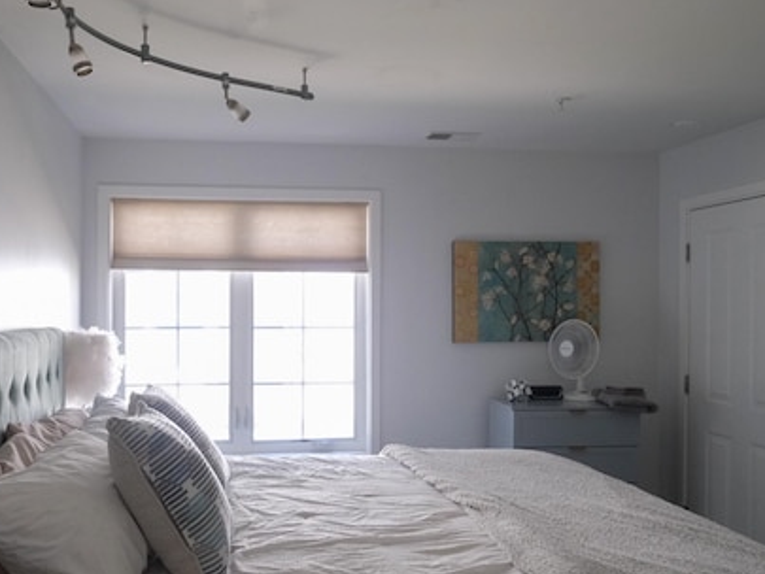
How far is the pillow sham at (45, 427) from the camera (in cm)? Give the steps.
Endpoints: (4, 441), (87, 416)
Physical size ≈ 28.1 cm
Apparent size = √((87 - 4)² + (441 - 416)²) = 87 px
Focal length ≈ 670 px
Distance from the camera = focal length · physical size / apparent size = 670 · 28.1 / 87 = 216.4 cm
